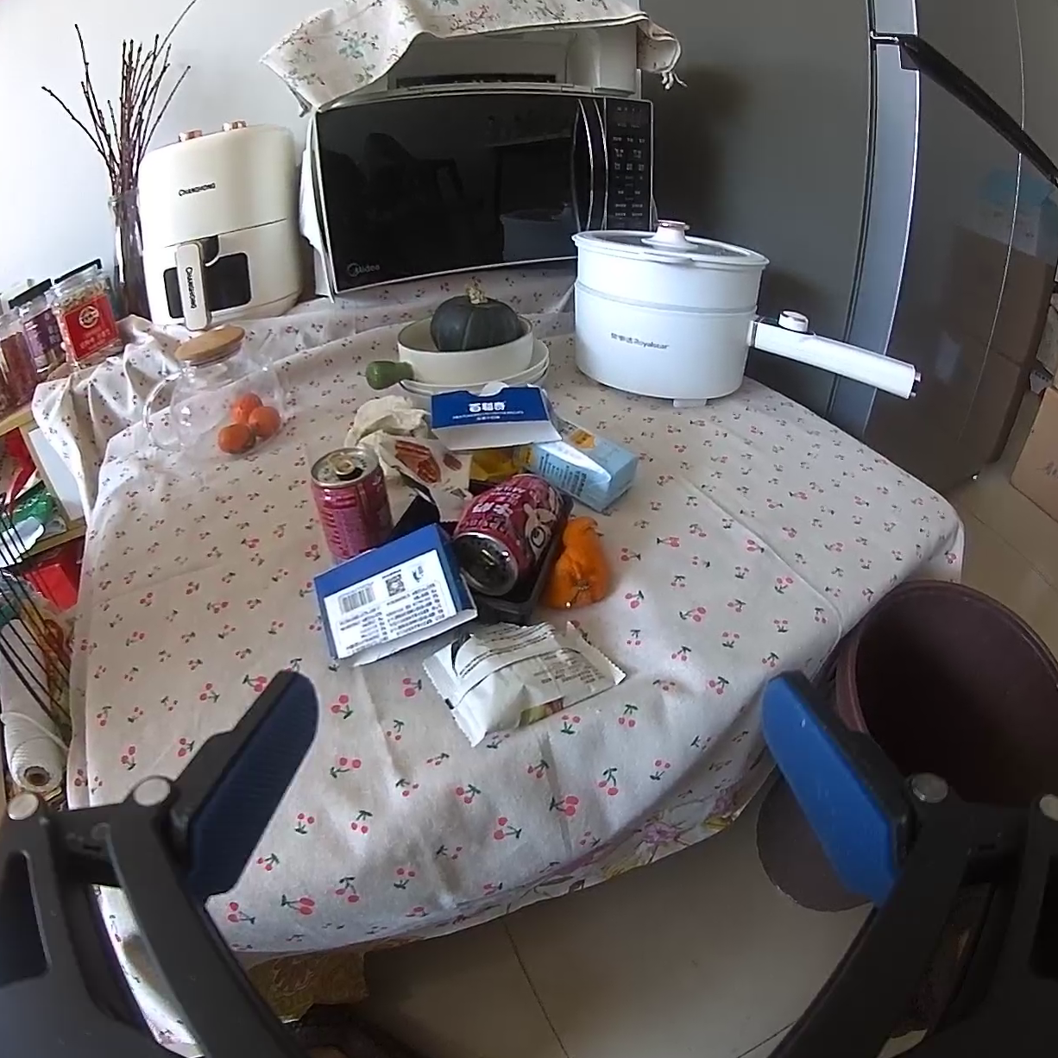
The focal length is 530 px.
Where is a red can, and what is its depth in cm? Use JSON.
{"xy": [347, 478], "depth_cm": 33.2}
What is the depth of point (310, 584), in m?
0.368
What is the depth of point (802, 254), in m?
0.620
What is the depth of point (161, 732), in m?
0.258
